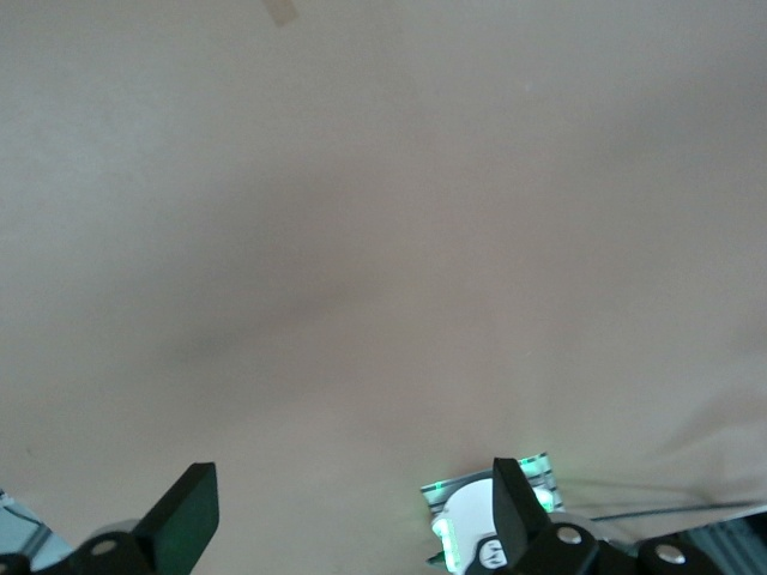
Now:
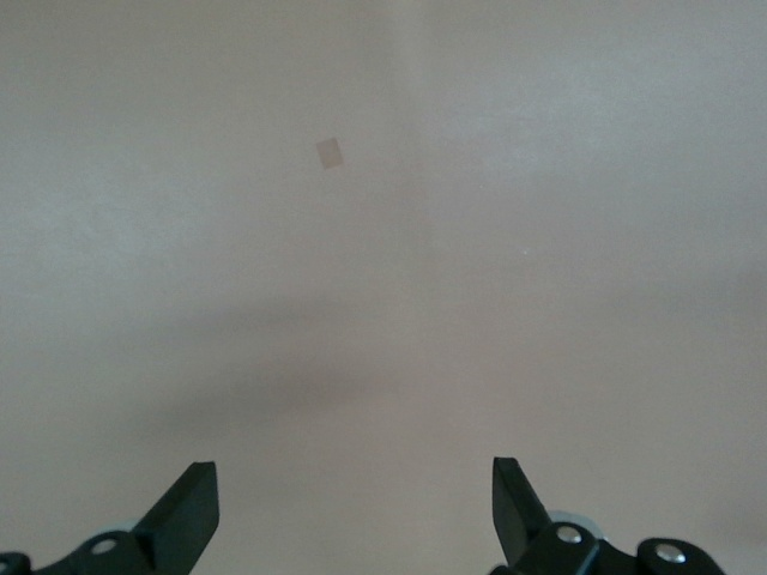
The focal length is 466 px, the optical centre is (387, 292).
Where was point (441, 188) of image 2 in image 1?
[420, 24]
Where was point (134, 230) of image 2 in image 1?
[87, 147]
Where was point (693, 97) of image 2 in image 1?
out of view
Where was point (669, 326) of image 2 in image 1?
[697, 142]
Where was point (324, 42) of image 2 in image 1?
out of view
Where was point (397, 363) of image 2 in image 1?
[404, 237]
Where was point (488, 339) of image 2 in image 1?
[497, 194]
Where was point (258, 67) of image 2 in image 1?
out of view
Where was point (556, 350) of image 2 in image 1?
[573, 192]
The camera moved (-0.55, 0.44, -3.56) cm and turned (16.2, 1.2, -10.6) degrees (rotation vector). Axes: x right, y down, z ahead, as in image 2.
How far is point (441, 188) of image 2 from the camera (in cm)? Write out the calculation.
In image 1: (420, 24)
Lens distortion: small
With the camera's turn undone = (420, 24) rotated by (-16.2, -1.2, 10.6) degrees = (439, 186)
Parallax in x = 439 - 441 = -2 px, too small to triangulate
Depth ~ 50.9 cm
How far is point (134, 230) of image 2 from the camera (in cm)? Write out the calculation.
In image 1: (87, 147)
Lens distortion: small
With the camera's turn undone = (87, 147) rotated by (-16.2, -1.2, 10.6) degrees = (110, 231)
Parallax in x = 110 - 134 = -24 px
Pixels from centre = 110 - 387 = -277 px
Depth = (focal length * move right - pixels from centre * move ahead) / parallax = (466 * (-0.55) - (-277) * (-3.56)) / (-24) = (-256.3 - 986.12) / (-24) = -1242.42 / (-24) = 51.8 cm
